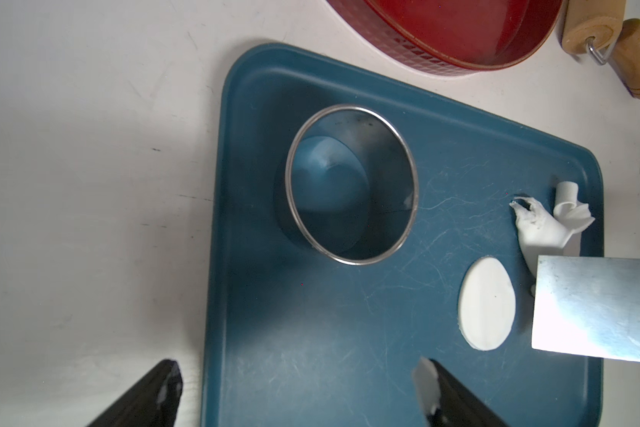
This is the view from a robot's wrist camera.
Could you work out how far sideways the hand must move to line up with the dumpling wrapper @ <487, 291>?
[A] 147 mm right [B] 147 mm left
A

If the hand keeps moving straight where it points, how far until the fingertips are level with the dumpling wrapper @ <487, 291>?
[A] 329 mm [B] 177 mm [C] 96 mm [D] 52 mm
C

can u tell if the blue tray @ <320, 330> is left or right of gripper
[A] left [B] right
B

Tell me whether the jaws would still fall short of the blue tray @ <320, 330> once pushed 20 mm along their axis.
[A] Yes [B] No
A

